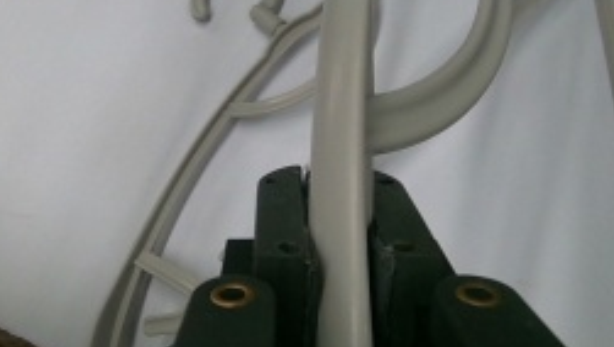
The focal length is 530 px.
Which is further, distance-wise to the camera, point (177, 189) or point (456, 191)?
point (177, 189)

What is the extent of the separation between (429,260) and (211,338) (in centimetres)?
3.5

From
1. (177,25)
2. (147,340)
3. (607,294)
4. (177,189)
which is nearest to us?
(607,294)

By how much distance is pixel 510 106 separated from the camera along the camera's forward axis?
295mm

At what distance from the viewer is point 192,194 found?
315 millimetres

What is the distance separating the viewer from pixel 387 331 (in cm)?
8.2

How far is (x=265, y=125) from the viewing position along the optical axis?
12.64 inches

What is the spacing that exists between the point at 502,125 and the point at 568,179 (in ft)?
0.140

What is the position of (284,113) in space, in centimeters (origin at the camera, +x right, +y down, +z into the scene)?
(-1.4, -3.6, 32.1)

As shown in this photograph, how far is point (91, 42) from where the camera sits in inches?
14.54

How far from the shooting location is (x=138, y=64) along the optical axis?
35.5 centimetres

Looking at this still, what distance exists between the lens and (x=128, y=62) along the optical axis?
35.7cm

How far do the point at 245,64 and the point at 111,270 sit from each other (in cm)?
15.2

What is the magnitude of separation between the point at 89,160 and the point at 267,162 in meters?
0.121

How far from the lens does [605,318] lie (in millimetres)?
253

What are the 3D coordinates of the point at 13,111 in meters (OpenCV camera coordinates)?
(-0.208, -0.044, 0.363)

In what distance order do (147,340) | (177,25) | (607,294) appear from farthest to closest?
(177,25) > (147,340) > (607,294)

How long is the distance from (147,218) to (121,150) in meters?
0.052

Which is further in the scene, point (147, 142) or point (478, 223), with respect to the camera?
point (147, 142)

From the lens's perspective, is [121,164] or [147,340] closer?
[147,340]

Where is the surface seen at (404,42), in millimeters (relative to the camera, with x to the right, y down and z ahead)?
(58, -78, 321)

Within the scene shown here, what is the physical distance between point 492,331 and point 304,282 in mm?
27

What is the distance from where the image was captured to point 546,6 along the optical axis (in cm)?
31.0
